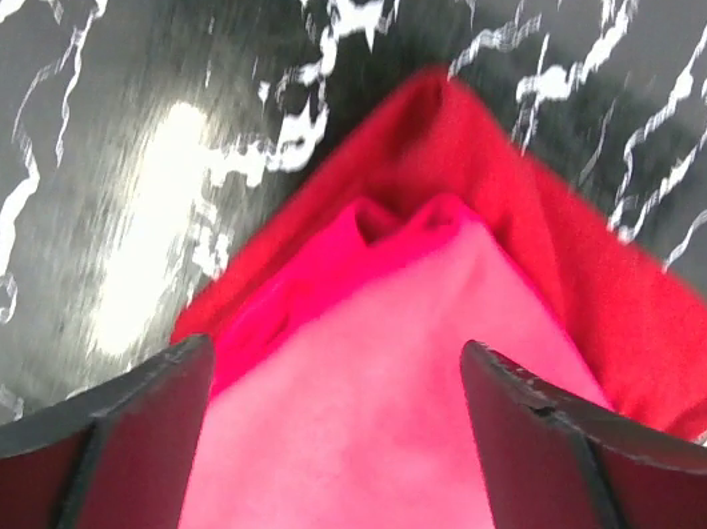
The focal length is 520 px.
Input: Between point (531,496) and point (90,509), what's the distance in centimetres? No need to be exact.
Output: Best guess: 7 centimetres.
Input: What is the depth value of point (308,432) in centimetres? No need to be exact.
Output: The depth is 21 centimetres.
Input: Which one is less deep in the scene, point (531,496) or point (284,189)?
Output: Point (531,496), I think.
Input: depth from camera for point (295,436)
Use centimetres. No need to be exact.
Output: Around 21 centimetres.
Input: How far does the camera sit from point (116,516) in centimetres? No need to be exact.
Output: Somewhere near 8 centimetres.
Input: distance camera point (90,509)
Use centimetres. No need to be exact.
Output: It's about 8 centimetres away.
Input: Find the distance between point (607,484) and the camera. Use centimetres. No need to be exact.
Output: 7 centimetres or so.
